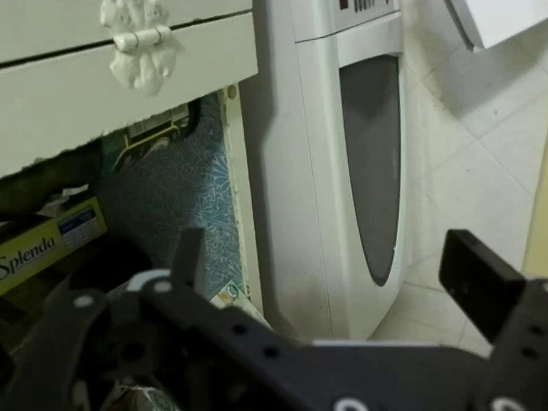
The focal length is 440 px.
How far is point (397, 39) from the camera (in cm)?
52.7
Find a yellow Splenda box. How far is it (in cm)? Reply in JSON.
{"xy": [0, 268], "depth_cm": 43.6}
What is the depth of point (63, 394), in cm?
8.0
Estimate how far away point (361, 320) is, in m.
0.532
